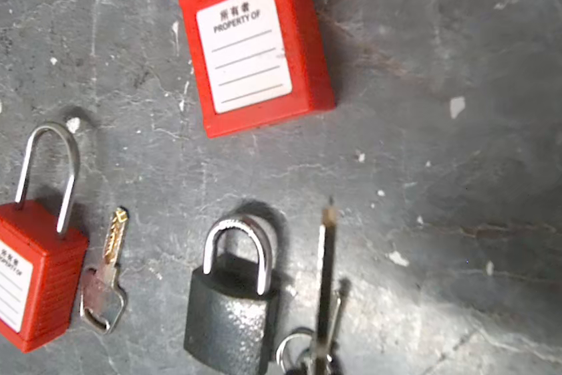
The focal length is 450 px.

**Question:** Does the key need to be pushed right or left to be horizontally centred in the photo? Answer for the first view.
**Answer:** Right.

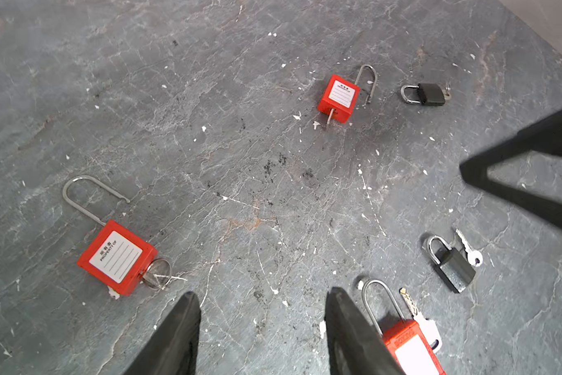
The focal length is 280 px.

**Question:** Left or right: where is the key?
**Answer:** Right.

